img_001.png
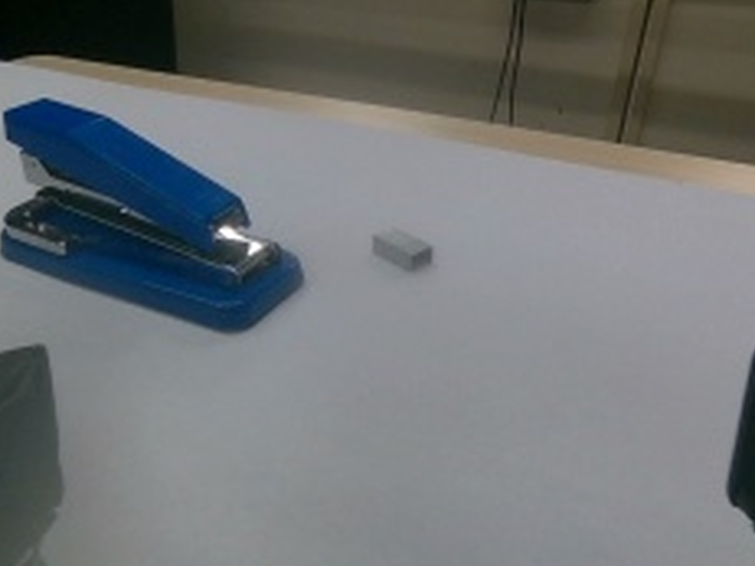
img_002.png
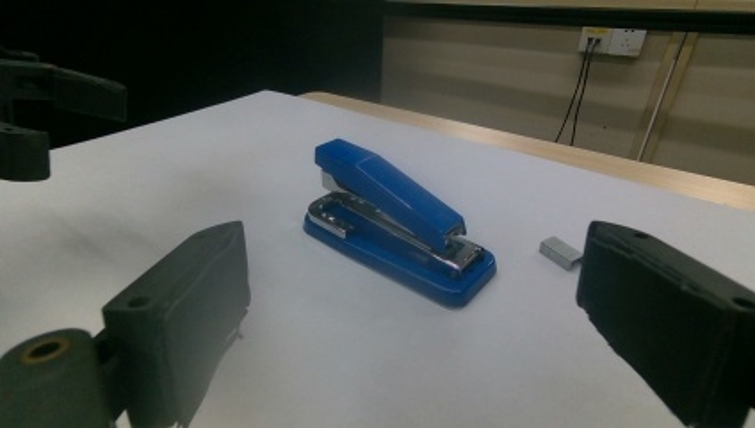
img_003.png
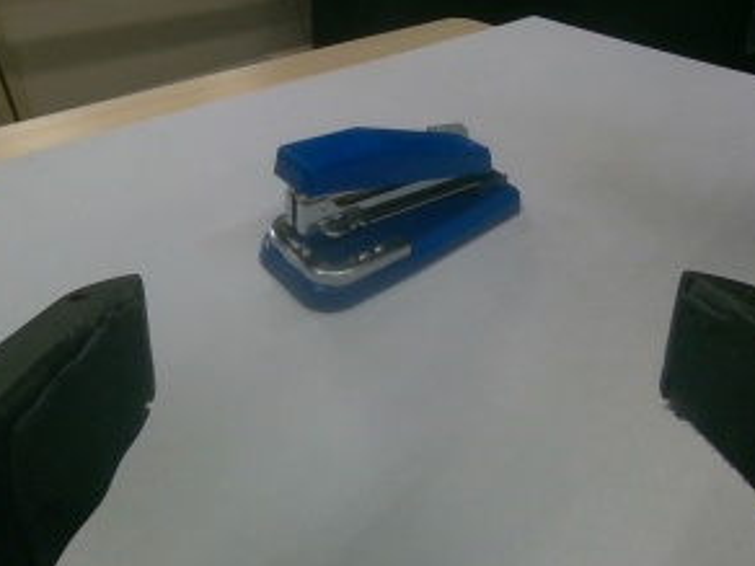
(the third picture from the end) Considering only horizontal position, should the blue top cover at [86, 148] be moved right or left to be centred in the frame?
right

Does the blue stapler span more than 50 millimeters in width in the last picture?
yes

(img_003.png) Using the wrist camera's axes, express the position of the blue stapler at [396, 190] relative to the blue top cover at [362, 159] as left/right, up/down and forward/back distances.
right by 16 millimeters, down by 9 millimeters and forward by 26 millimeters

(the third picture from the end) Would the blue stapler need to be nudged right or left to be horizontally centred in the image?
right

